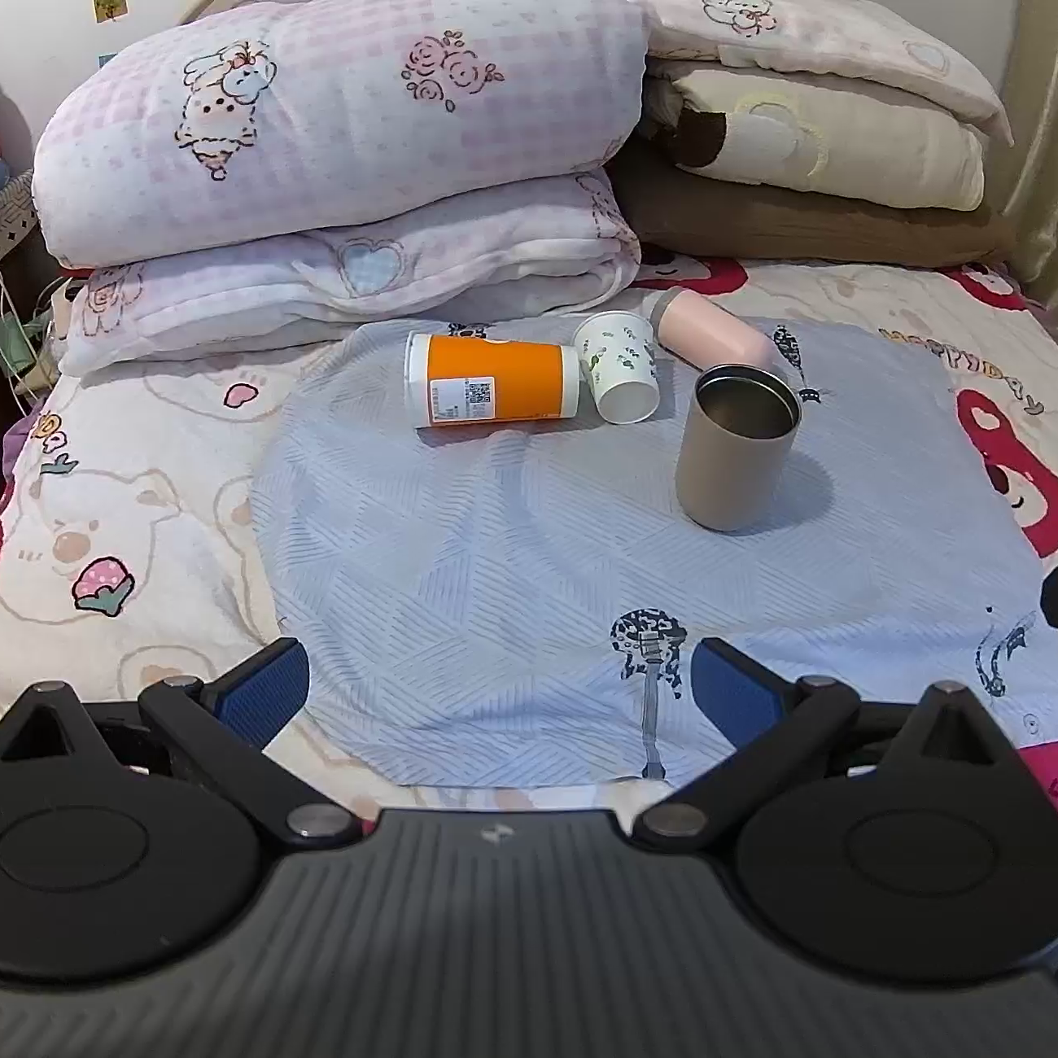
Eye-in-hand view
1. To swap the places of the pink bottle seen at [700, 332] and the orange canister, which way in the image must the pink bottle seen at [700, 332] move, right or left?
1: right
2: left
2
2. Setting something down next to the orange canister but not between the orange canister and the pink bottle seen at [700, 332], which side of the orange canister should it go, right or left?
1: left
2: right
1
